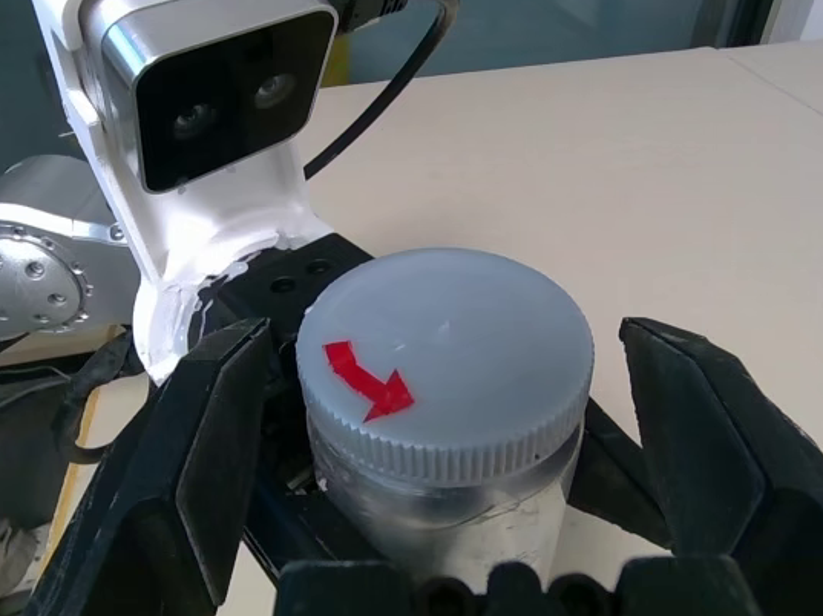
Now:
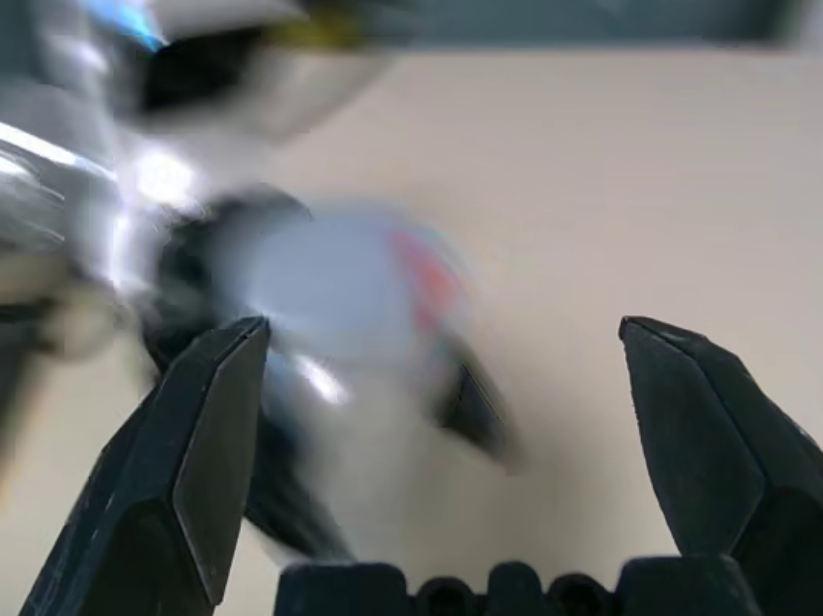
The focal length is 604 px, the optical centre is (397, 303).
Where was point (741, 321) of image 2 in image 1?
[779, 323]
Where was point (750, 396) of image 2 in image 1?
on the gripper
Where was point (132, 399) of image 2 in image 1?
hidden
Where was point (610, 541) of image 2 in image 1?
hidden
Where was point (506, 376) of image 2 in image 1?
hidden
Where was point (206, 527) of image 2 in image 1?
on the gripper
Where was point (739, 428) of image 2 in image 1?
on the gripper
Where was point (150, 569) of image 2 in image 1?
on the gripper
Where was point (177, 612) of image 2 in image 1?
on the gripper
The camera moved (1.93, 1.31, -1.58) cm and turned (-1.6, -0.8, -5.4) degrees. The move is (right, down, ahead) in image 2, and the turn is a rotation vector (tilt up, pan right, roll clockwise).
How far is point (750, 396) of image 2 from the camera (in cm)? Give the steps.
In image 1: it moves with the camera, so can't triangulate
Depth ~ 8.8 cm
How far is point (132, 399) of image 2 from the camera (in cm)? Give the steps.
In image 1: hidden, so can't triangulate
Depth ~ 29.6 cm
